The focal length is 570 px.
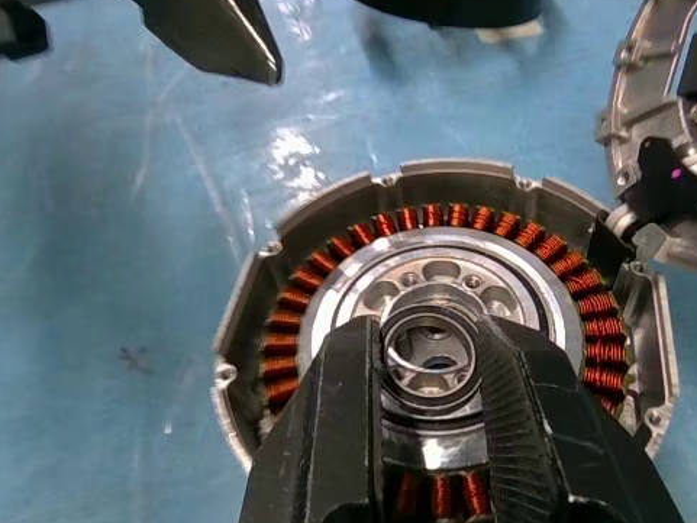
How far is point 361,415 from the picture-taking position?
0.069 meters

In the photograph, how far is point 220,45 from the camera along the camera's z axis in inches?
5.18

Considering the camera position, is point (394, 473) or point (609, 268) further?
point (609, 268)

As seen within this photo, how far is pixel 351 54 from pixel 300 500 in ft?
0.711

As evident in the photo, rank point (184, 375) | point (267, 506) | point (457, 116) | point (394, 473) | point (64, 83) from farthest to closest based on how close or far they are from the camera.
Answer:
point (64, 83)
point (457, 116)
point (184, 375)
point (394, 473)
point (267, 506)

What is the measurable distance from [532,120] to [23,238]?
187 mm

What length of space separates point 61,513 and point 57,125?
0.173 meters

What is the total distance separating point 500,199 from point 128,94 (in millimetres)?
186

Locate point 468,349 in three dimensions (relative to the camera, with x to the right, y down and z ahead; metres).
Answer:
(0.023, 0.017, 0.110)

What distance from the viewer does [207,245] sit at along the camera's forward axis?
0.629ft

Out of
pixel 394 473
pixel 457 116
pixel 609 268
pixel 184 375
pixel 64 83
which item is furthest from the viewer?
pixel 64 83

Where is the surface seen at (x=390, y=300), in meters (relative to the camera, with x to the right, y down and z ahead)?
(0.010, 0.009, 0.129)

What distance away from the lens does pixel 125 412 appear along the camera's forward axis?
158mm

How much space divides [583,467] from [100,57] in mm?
291

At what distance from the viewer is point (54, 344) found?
0.177 metres

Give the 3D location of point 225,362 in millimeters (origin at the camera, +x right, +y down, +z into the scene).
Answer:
(-25, 21, 118)

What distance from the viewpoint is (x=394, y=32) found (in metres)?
0.250

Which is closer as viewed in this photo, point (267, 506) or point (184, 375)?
point (267, 506)

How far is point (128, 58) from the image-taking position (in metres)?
0.276

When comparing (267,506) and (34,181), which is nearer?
(267,506)

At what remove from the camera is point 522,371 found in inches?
2.96

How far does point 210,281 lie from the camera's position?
0.182 metres
